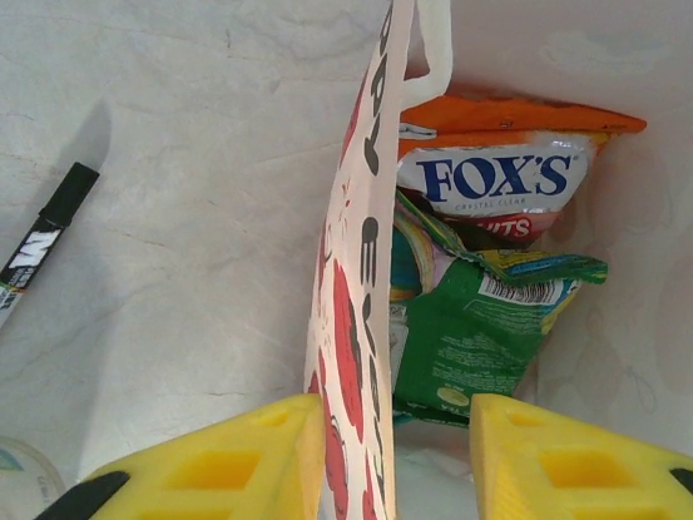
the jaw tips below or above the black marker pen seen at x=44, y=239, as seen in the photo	Below.
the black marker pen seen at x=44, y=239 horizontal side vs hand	Left.
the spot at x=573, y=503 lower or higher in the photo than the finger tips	Lower.
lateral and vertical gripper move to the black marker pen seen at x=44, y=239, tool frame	Left 205 mm, then down 55 mm.
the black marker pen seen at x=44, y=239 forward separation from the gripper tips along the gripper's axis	187 mm.
